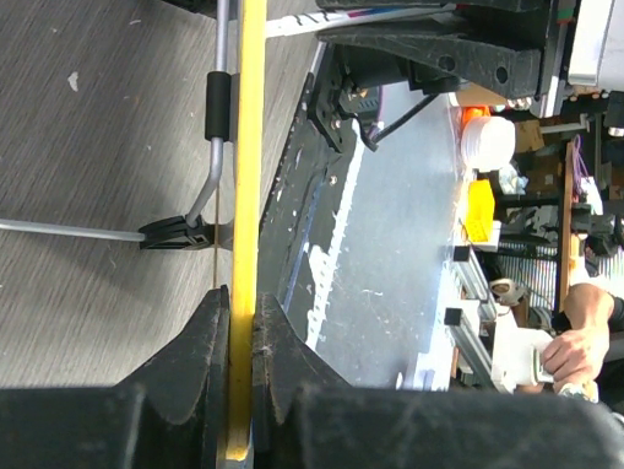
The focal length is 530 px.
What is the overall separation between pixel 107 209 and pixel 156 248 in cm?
4.2

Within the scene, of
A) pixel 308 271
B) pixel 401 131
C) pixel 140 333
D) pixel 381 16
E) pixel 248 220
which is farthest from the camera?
pixel 401 131

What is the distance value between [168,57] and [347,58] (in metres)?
0.249

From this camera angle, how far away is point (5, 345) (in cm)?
23.6

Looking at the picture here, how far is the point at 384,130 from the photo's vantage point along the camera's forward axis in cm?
61.7

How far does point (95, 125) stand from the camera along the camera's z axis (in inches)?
11.24

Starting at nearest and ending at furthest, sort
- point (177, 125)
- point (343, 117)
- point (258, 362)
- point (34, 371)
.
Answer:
point (258, 362) < point (34, 371) < point (177, 125) < point (343, 117)

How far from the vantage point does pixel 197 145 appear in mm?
363

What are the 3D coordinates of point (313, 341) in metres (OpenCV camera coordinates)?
(-0.001, 0.101, 0.500)

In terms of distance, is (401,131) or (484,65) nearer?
(484,65)

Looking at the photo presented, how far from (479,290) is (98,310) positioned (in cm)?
85.9

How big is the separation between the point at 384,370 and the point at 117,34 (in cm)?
49.8

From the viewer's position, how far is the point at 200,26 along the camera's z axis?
1.198 feet

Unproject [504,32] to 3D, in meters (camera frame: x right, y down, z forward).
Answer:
(0.088, -0.093, 0.257)

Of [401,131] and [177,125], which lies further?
[401,131]

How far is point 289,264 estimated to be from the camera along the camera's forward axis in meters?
0.470

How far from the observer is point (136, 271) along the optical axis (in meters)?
0.311

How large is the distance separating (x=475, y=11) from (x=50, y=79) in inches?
8.59

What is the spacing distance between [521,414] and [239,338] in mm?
73

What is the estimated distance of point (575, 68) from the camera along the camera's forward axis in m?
0.197

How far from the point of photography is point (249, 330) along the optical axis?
106 millimetres

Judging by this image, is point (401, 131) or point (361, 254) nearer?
point (361, 254)

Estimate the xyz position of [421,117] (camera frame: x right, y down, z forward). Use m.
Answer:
(0.155, -0.170, 0.798)
